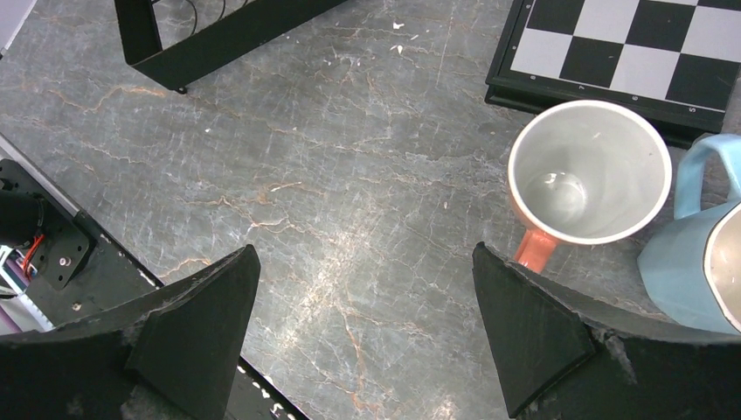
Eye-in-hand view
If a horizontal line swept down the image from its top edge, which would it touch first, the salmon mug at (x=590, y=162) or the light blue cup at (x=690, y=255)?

the salmon mug

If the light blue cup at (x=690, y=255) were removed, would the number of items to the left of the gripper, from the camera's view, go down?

no

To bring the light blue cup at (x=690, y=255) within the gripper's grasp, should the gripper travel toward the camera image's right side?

yes

